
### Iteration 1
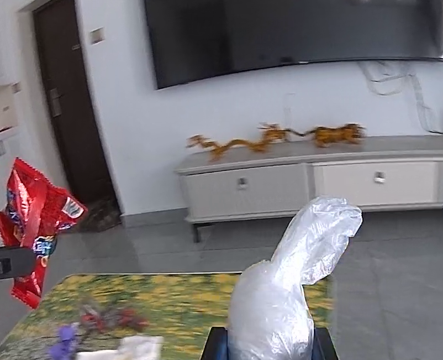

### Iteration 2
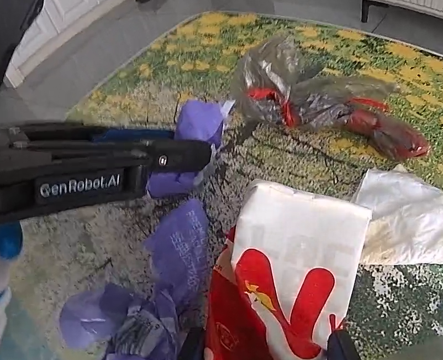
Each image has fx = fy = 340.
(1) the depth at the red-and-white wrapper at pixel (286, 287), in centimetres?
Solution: The red-and-white wrapper at pixel (286, 287) lies at roughly 12 centimetres from the camera.
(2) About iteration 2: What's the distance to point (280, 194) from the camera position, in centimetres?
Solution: From where the picture was taken, point (280, 194) is about 13 centimetres away.
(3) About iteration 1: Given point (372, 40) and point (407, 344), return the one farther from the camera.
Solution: Between point (372, 40) and point (407, 344), the one lying at greater depth is point (372, 40).
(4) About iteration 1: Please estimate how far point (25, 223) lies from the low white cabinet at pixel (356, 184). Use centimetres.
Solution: The real-world distance between point (25, 223) and the low white cabinet at pixel (356, 184) is approximately 146 centimetres.
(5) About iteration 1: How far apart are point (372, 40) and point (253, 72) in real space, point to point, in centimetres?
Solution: The segment joining point (372, 40) and point (253, 72) has a length of 62 centimetres.
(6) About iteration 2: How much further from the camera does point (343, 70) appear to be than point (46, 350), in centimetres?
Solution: The front-to-back separation from point (46, 350) back to point (343, 70) is 10 centimetres.
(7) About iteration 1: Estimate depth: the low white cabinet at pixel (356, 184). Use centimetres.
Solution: From the look of it, the low white cabinet at pixel (356, 184) is 146 centimetres from the camera.
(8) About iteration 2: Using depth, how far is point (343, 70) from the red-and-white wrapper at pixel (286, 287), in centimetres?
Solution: The direct distance between point (343, 70) and the red-and-white wrapper at pixel (286, 287) works out to 22 centimetres.
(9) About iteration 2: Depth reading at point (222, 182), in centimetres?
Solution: Point (222, 182) has a depth from the camera of 22 centimetres.
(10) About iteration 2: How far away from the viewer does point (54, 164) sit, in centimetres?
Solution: In camera coordinates, point (54, 164) has a depth of 11 centimetres.
